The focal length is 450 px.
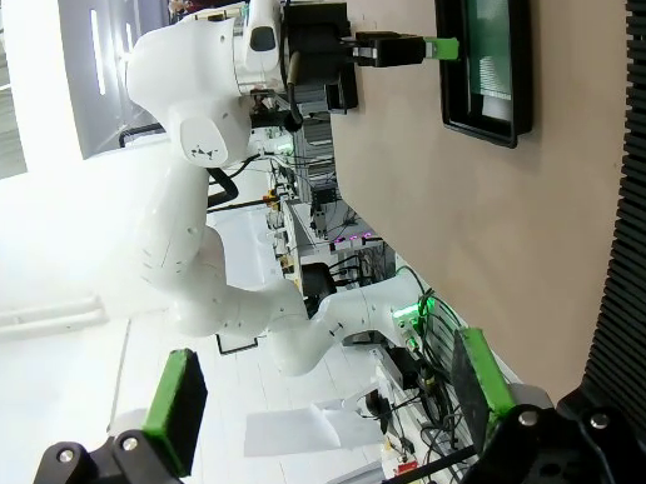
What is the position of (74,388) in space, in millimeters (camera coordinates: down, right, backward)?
(1297, -2204, -3463)

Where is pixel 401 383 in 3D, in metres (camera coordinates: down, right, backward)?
(0.412, 0.223, -1.262)

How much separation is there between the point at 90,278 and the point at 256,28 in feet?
14.320

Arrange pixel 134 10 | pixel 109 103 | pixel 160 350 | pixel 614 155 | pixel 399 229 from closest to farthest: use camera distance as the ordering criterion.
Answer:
1. pixel 614 155
2. pixel 399 229
3. pixel 160 350
4. pixel 109 103
5. pixel 134 10

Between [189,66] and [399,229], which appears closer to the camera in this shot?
[189,66]

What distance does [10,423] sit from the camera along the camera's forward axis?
119.08 inches

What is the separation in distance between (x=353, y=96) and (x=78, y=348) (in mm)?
4169

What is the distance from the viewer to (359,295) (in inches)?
42.95

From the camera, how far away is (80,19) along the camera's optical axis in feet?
11.747

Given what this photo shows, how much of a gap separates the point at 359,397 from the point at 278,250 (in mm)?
1438

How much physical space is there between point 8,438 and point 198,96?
12.868 feet

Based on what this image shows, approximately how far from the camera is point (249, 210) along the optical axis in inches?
114.61

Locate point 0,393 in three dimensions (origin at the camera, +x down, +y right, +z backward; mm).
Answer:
(1421, -3017, -3314)

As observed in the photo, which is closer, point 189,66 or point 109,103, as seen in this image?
point 189,66

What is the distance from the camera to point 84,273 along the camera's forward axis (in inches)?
159.52

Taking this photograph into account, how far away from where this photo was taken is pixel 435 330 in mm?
1065

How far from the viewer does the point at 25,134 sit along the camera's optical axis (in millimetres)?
3382

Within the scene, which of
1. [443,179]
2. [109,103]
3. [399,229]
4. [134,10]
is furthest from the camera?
[134,10]

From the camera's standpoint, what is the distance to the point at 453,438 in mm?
1051

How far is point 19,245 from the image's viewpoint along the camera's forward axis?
12.357 feet

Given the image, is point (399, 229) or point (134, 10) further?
point (134, 10)

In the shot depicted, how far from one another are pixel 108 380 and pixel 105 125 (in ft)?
8.489

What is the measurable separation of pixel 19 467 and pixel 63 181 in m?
2.502
